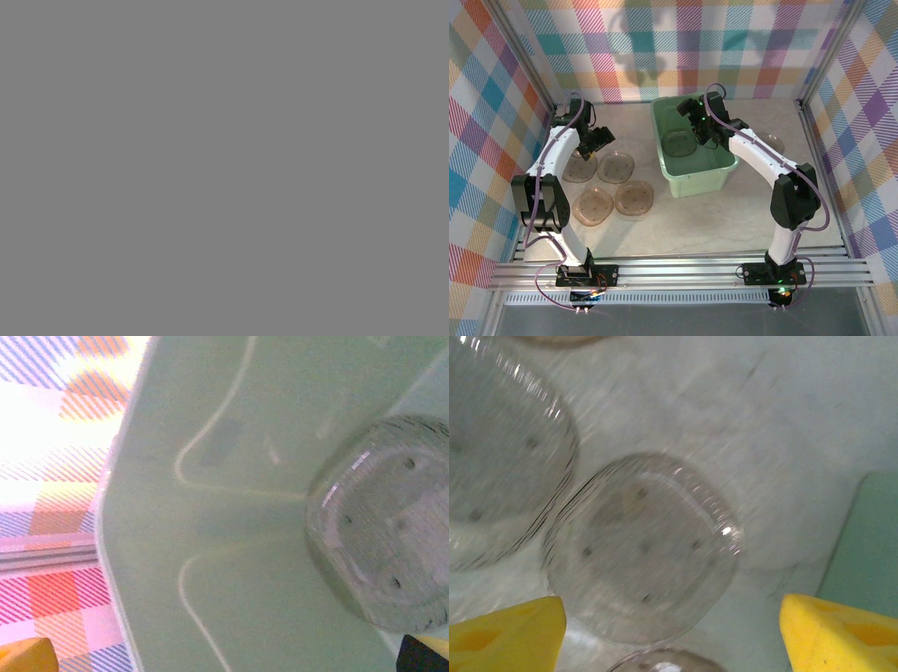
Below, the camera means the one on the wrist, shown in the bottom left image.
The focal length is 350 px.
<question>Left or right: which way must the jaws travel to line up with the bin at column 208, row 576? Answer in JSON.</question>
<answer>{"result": "left"}</answer>
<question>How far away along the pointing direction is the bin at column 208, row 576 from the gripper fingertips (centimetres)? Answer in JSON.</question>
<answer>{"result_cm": 13.6}</answer>
